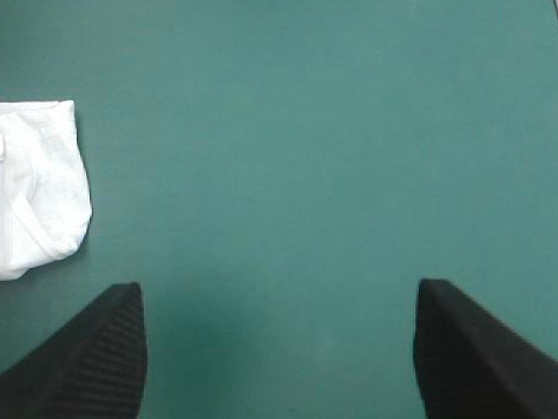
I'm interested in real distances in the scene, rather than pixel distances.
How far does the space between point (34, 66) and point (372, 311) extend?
0.821 feet

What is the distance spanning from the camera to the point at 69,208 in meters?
0.319

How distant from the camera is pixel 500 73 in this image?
393 millimetres

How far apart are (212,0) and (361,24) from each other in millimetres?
100

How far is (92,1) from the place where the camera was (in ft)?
1.179

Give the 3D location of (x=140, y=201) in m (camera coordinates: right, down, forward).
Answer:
(-0.082, -0.005, 0.343)

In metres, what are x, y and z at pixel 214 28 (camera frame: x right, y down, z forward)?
(-0.042, -0.116, 0.368)

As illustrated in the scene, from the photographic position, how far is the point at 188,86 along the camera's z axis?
35.9 cm

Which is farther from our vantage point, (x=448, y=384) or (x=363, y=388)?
(x=363, y=388)

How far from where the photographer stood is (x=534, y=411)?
0.248 ft

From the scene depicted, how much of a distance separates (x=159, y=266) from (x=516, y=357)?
270 millimetres

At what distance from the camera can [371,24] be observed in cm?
38.5

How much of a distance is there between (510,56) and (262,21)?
0.170 m

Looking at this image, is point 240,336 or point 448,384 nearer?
point 448,384

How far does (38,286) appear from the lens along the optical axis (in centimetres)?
32.7

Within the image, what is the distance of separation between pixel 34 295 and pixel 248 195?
132 mm

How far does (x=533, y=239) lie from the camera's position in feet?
1.231

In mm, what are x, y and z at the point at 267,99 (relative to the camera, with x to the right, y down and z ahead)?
(-7, -70, 365)

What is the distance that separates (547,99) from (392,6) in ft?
0.400

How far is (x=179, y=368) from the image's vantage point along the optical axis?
0.332 meters

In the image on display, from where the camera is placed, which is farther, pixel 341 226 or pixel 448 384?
pixel 341 226
